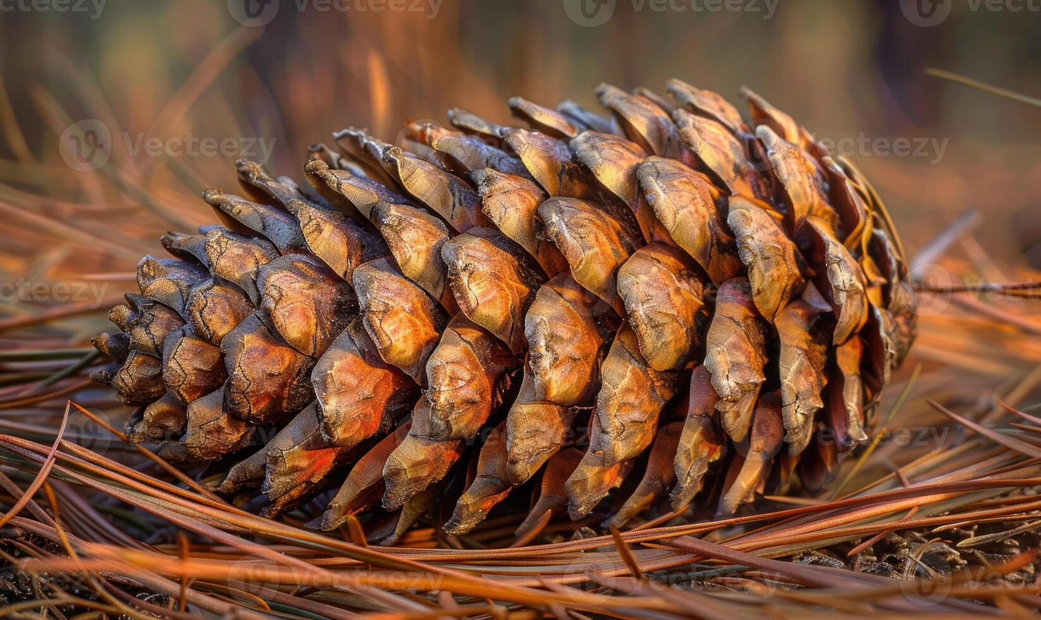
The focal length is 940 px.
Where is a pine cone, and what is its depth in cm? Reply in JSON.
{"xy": [525, 318], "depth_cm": 11.0}
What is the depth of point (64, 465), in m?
0.115
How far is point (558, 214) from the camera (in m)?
0.111
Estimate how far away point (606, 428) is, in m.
0.109
